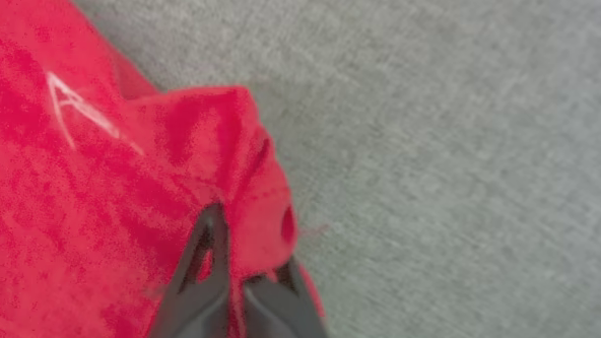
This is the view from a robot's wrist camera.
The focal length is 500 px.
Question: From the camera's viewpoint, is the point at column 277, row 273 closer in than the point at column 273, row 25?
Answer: yes

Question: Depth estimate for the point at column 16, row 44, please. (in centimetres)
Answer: 10.3 cm

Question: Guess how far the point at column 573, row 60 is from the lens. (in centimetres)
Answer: 13.2 cm

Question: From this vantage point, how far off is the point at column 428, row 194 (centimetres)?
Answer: 12.7 cm

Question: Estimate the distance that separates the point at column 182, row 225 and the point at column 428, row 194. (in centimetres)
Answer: 6.1 cm

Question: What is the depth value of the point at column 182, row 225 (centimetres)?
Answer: 11.1 cm

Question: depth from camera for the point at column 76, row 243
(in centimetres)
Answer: 11.1 cm

